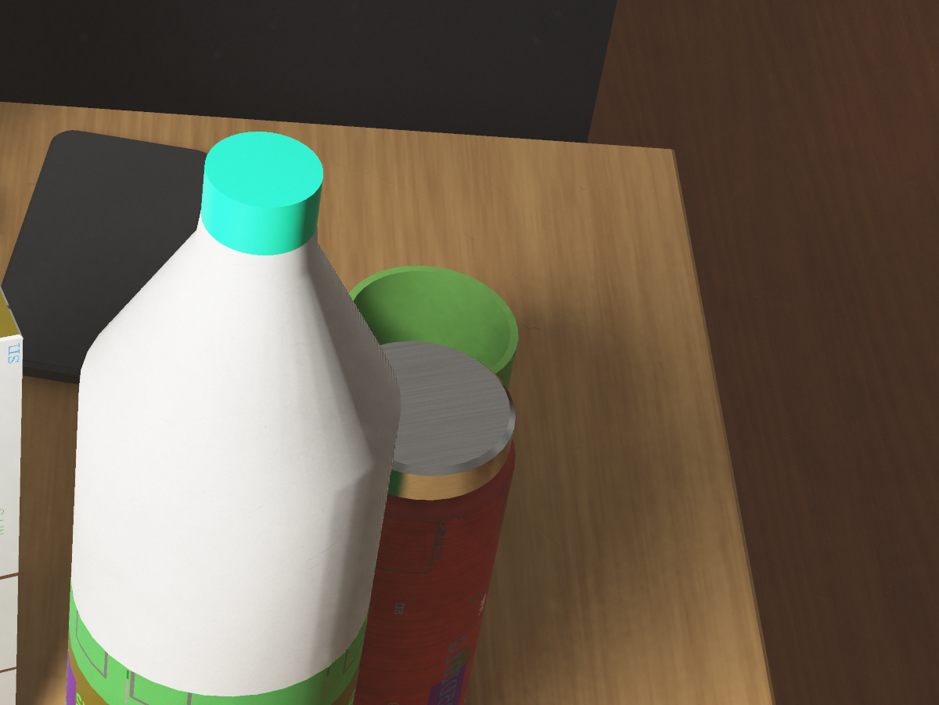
Relative to the camera, the point at x=794, y=308 sits at a depth of 2146 millimeters.
The camera sees the phone near x=95, y=240 at a depth of 1065 millimeters.
Of the point at x=235, y=619 and the point at x=498, y=130, the shallower in depth is the point at x=235, y=619.
The bottle near x=232, y=460 sits 656 millimeters from the camera.
The range from the camera to the point at x=512, y=541 is 984 millimeters.
In camera coordinates, the point at x=124, y=287 has a depth of 1047 millimeters.
Looking through the camera, the point at x=160, y=106 is about 1435 millimeters away.
